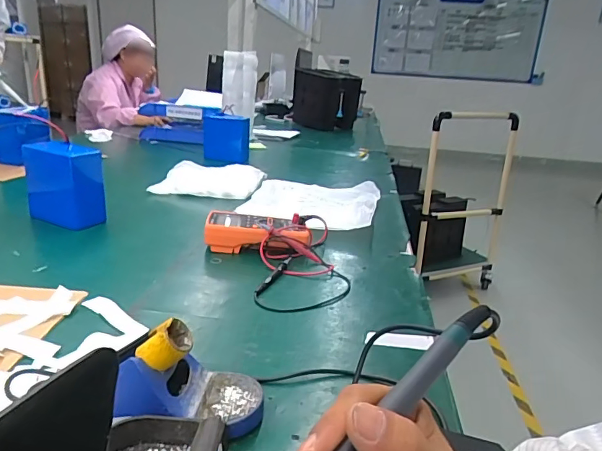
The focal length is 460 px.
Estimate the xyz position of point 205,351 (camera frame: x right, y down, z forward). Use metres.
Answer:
(-0.107, 0.141, 0.513)

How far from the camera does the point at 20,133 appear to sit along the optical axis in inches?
44.32

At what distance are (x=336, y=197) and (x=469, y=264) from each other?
1223 mm

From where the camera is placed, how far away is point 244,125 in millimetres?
1466

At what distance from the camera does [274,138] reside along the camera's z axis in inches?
71.53

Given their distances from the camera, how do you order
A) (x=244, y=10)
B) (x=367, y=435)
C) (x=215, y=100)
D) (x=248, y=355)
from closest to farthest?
(x=367, y=435), (x=248, y=355), (x=244, y=10), (x=215, y=100)

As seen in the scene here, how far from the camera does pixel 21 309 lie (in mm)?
571

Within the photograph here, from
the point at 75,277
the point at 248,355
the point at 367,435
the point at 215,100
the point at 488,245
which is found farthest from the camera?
the point at 488,245

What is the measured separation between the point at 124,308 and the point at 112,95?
155.0cm

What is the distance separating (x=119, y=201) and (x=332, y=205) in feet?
1.522

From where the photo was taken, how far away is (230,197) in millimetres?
1066

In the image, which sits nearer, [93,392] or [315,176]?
[93,392]

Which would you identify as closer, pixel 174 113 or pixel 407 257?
pixel 407 257

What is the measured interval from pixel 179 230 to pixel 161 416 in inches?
20.99

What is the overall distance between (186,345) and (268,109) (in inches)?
89.25

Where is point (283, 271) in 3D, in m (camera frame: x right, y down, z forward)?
(-0.027, 0.073, 0.720)

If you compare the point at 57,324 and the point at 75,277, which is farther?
the point at 75,277

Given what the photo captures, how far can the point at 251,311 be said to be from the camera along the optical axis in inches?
24.17

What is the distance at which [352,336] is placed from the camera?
570 millimetres

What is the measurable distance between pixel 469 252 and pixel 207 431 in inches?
78.32

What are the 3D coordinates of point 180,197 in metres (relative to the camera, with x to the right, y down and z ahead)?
(-0.279, -0.064, 1.060)

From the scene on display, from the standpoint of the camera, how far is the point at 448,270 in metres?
2.034

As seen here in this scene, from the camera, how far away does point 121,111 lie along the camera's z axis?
1.842 metres
